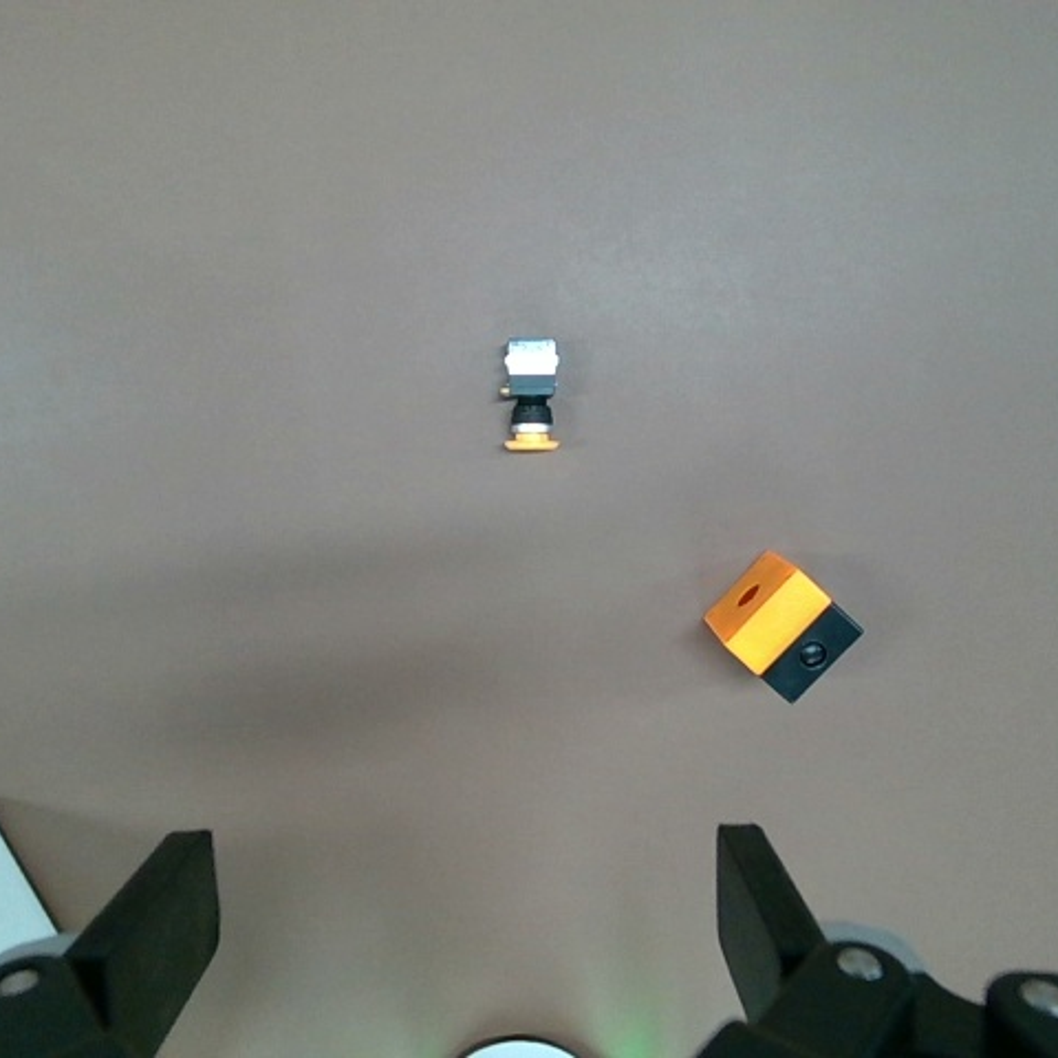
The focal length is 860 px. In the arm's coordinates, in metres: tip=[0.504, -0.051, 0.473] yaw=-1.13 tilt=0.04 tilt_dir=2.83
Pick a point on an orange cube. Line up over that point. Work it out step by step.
Orange cube: pixel (781, 627)
Spot straight below the gripper: (521, 518)
Offset right in the picture ≈ 0.175 m
Offset up in the picture ≈ -0.066 m
Picture right, in the arm's axes = (cos(yaw), sin(yaw)) = (cos(-1.13), sin(-1.13)) = (0.427, -0.904)
Picture up, in the arm's axes = (-sin(yaw), cos(yaw)) = (0.904, 0.427)
Move = offset right × picture right + offset up × picture up = 0.175 × (0.427, -0.904) + (-0.066) × (0.904, 0.427) = (0.015, -0.186) m
Goal = tip + move = (0.504, -0.051) + (0.015, -0.186) = (0.519, -0.237) m
Distance to move = √(0.015² + (-0.186)²) = 0.187 m
Lined up already (within 0.02 m)? 0.187 ≥ 0.02, so no
